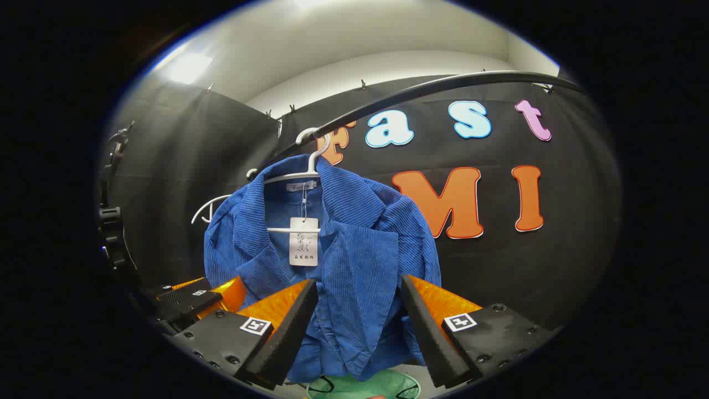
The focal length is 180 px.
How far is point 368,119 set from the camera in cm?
83.8

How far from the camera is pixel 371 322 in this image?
0.695 feet

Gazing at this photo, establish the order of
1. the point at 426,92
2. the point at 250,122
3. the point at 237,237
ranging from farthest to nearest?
the point at 250,122
the point at 237,237
the point at 426,92

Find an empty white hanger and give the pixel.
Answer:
(199, 210)

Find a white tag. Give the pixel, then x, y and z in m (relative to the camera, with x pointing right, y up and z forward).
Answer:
(303, 241), at (-0.091, -0.074, 0.288)

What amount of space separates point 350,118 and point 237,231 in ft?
0.835

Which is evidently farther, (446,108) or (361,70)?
(361,70)

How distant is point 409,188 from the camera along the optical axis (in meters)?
0.714

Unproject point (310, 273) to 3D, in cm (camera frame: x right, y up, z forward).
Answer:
(-8.3, -14.3, 28.9)

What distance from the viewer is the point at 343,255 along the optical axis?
0.239 meters

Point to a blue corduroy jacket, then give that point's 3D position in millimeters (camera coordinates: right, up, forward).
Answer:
[343,255], at (-18, -83, 239)

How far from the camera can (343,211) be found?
24.9 cm

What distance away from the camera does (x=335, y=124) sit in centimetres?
24.8

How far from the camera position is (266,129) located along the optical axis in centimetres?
102.1

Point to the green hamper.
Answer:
[363,385]

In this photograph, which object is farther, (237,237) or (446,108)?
(446,108)

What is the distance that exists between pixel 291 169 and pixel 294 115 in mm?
1117

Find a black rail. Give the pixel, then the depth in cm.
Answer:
(415,88), 15.9 cm

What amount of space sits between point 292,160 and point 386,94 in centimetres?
86.7

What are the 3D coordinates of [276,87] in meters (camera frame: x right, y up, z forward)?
(-0.977, 1.609, 1.533)

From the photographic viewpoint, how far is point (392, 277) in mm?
229

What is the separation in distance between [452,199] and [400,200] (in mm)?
476
